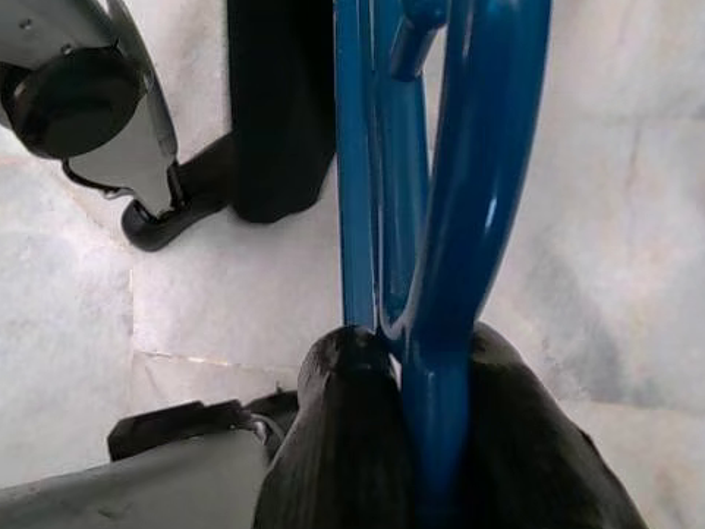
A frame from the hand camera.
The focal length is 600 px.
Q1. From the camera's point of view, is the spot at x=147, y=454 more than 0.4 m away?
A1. no

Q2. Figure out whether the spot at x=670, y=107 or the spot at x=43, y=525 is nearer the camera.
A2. the spot at x=43, y=525

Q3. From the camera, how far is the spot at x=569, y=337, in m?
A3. about 0.676 m

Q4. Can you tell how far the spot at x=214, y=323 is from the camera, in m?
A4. about 0.691 m

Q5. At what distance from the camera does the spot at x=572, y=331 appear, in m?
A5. about 0.676 m

